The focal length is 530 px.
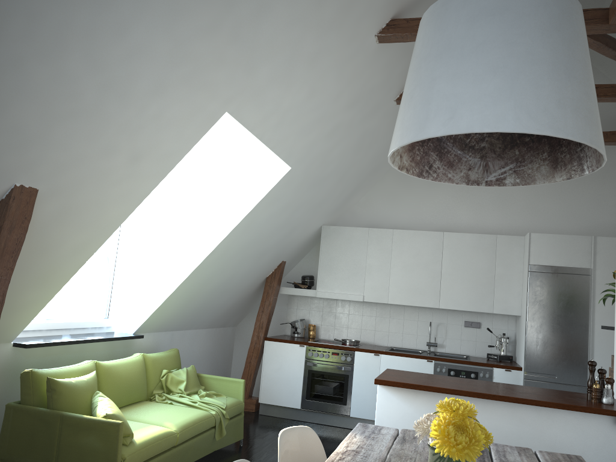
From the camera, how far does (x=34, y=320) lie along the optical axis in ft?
13.5

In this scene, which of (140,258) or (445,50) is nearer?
(445,50)

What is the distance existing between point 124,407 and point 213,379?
110 cm

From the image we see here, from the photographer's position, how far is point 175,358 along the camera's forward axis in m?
5.12

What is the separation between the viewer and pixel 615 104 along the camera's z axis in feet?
21.3

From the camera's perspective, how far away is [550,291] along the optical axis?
18.6 feet

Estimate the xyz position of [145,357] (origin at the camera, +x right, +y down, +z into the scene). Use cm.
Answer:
(-143, 111, 469)

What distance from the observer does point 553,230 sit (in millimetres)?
6467

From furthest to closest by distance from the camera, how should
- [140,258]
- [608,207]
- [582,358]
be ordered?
1. [608,207]
2. [582,358]
3. [140,258]

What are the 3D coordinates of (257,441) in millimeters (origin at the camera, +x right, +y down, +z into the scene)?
(-498, 2064, 5222)

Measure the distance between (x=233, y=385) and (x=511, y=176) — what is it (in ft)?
12.4

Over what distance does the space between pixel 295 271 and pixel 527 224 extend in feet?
9.94

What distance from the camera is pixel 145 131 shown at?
3038 millimetres

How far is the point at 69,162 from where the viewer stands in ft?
9.14

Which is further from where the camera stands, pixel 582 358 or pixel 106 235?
pixel 582 358

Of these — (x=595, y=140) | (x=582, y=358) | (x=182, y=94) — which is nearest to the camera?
(x=595, y=140)

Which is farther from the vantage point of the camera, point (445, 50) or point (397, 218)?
point (397, 218)

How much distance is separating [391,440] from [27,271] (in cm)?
231

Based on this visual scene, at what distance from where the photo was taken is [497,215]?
6665 mm

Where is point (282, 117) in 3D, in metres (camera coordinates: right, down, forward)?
(-0.19, -0.86, 4.03)

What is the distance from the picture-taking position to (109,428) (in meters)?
3.18

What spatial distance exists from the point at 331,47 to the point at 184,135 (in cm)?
127

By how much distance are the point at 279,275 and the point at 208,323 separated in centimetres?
104
